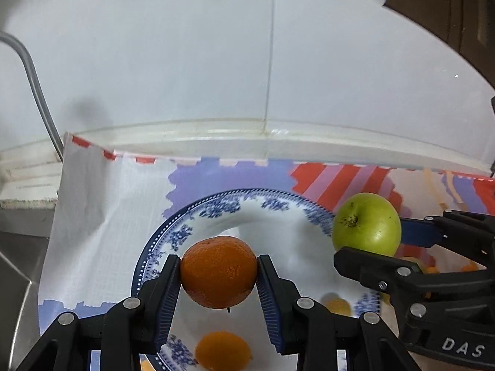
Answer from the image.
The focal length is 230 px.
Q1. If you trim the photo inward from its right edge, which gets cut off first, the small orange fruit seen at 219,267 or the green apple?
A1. the green apple

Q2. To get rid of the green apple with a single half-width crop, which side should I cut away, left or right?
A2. right

